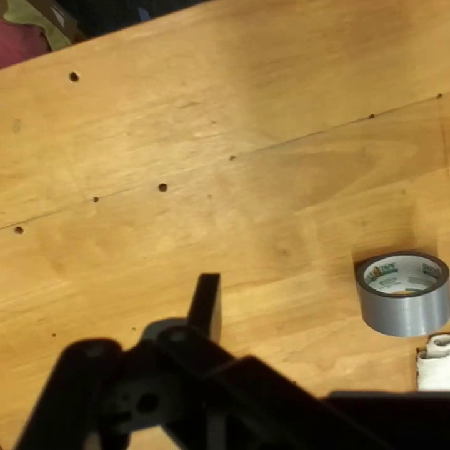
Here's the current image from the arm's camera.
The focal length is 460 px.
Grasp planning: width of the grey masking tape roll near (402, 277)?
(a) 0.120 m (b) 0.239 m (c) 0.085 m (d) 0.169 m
(c)

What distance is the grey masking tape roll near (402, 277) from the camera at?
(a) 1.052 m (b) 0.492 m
(b)

